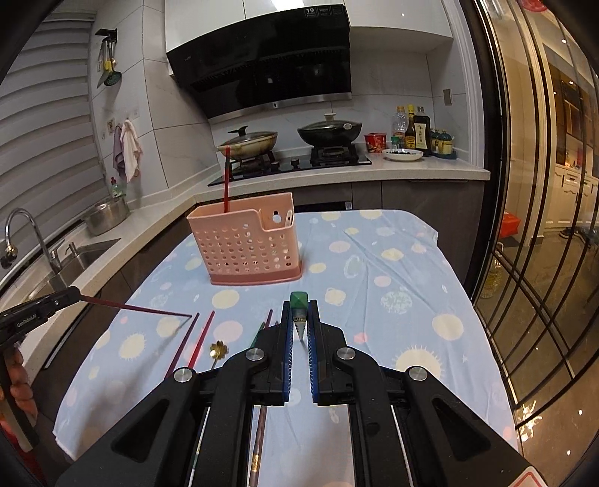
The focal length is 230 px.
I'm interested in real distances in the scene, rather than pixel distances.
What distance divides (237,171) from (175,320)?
3.033 feet

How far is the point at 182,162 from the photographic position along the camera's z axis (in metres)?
1.051

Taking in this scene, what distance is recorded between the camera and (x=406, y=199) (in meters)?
0.865

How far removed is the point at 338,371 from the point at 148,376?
340 mm

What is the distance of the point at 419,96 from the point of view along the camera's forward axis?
3.482 feet

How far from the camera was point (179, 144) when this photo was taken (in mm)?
1004

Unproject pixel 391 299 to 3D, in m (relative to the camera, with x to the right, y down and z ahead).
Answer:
(0.144, 0.075, 0.345)

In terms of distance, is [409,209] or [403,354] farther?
[409,209]

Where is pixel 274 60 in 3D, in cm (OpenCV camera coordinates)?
(-13.0, -93.8, 84.9)

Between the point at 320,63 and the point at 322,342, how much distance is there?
4.327 feet

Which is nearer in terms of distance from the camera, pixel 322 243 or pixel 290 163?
pixel 322 243

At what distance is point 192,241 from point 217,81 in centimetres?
95.8

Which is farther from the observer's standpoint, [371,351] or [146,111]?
[146,111]

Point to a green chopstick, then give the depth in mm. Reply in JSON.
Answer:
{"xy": [298, 305], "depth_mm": 122}

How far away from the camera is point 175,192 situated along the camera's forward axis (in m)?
0.983

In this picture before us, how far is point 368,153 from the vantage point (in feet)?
3.809

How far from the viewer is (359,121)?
1.217m

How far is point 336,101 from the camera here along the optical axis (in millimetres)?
1169
